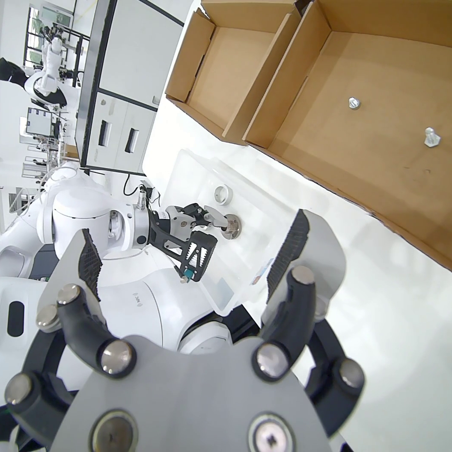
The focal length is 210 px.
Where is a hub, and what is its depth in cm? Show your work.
Position in the image: (233, 226)
Edges: (230, 239), (233, 214)
Span in pixels = √((233 - 230)² + (239 - 214)²) = 25 px
Physical span ≈ 5.3 cm
Depth = focal length × physical span / span in pixels = 210 × 5.3 / 25 = 44.5 cm
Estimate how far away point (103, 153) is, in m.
0.957
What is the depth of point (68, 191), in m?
0.289
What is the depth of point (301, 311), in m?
0.064
